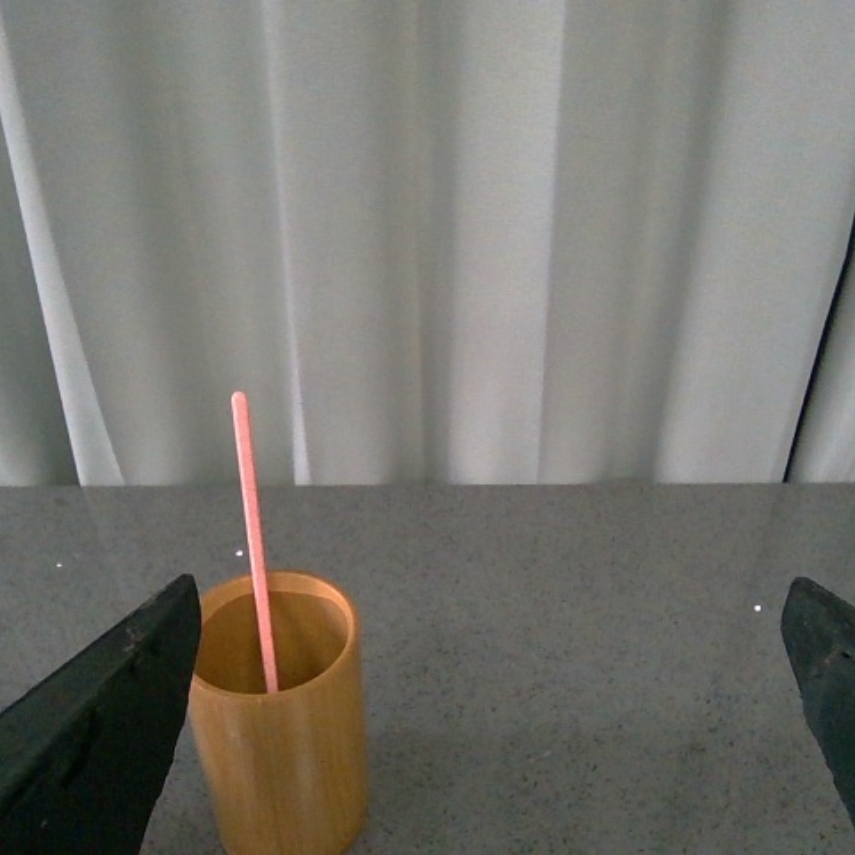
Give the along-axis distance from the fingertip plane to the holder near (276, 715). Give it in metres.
0.119 m

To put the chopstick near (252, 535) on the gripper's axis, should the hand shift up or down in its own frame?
down

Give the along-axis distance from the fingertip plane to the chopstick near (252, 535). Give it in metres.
0.197 m

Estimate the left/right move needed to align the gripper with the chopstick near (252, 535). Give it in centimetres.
left by 8.9 cm

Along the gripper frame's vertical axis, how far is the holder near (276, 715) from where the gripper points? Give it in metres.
down by 0.176 m

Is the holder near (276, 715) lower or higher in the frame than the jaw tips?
lower

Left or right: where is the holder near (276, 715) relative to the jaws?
left

